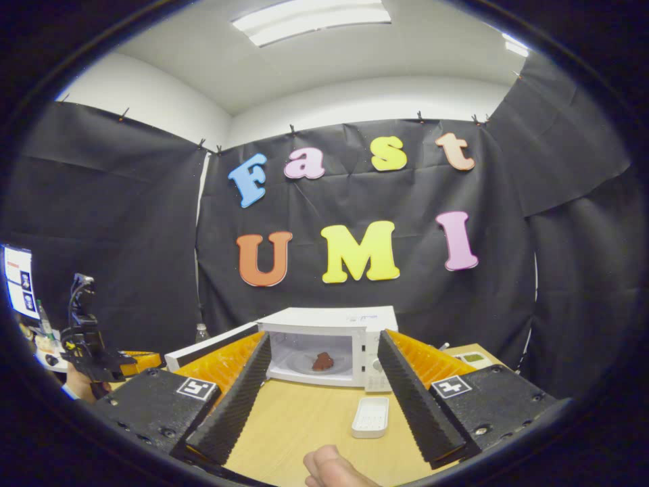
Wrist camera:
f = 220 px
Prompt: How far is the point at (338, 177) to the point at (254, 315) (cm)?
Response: Estimated: 91.4 centimeters.

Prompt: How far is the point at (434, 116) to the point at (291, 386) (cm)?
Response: Estimated: 177.2 centimeters.

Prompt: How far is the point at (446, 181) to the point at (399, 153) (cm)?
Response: Estimated: 30.8 centimeters.

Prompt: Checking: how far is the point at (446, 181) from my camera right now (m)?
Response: Its depth is about 0.941 meters.

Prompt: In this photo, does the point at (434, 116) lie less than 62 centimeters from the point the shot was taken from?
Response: no

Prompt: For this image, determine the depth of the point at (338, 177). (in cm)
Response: Maybe 110.1 centimeters.

